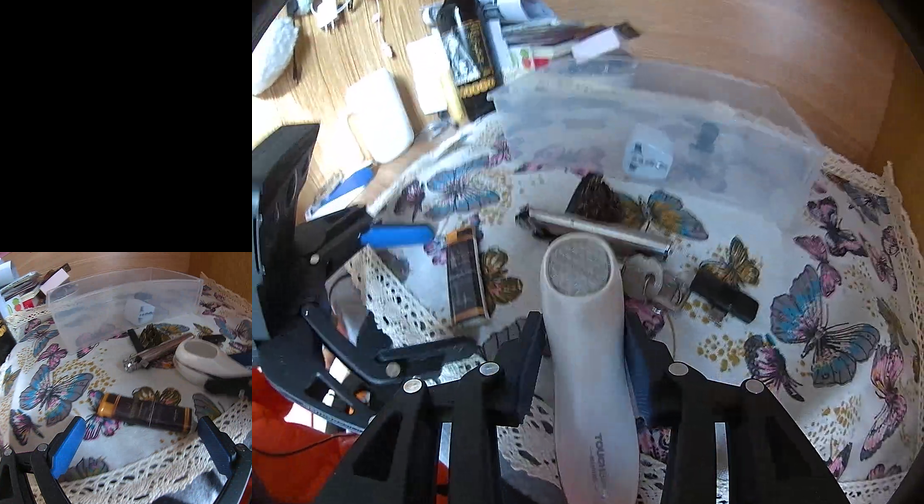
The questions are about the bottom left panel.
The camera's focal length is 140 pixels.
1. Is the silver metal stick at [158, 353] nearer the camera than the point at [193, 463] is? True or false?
False.
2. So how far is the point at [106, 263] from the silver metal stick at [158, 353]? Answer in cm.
36.1 centimetres.
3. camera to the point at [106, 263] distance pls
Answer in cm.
31.1 centimetres.
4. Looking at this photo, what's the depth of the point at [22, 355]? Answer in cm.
19.7 centimetres.
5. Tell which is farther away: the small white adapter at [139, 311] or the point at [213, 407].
The small white adapter at [139, 311].
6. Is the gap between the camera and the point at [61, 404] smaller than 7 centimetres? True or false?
False.
